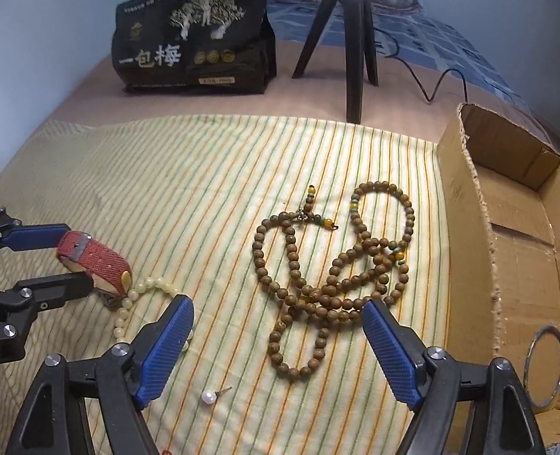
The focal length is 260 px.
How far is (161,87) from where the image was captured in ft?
0.97

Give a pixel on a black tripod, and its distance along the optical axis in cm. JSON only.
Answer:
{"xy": [353, 41], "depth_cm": 20.1}

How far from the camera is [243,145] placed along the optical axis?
223 mm

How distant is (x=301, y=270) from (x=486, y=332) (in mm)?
115

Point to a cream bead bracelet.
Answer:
(147, 285)

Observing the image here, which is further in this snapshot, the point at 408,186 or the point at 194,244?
the point at 408,186

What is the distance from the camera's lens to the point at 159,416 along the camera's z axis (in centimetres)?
11.2

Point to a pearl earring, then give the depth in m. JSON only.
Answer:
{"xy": [208, 397], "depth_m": 0.117}

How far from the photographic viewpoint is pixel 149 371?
63mm

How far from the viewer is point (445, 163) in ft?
0.59

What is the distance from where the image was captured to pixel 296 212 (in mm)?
184

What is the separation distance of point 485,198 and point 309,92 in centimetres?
22.8

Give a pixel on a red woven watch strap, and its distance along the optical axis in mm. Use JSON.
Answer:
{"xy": [99, 260], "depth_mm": 120}

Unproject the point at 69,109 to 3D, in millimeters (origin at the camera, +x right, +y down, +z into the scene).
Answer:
(-377, -212, 313)

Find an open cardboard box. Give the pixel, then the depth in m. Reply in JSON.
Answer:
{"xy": [467, 230], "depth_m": 0.129}

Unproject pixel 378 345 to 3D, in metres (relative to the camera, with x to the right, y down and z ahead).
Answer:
(0.040, 0.047, 0.090)

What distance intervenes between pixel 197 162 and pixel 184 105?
115 mm

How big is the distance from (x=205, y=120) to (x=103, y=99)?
0.24 metres

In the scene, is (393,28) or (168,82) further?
(393,28)

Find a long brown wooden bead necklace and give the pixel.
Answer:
(338,263)

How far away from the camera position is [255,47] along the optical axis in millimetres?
232

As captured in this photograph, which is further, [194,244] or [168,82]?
[168,82]

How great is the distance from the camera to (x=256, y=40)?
0.744ft
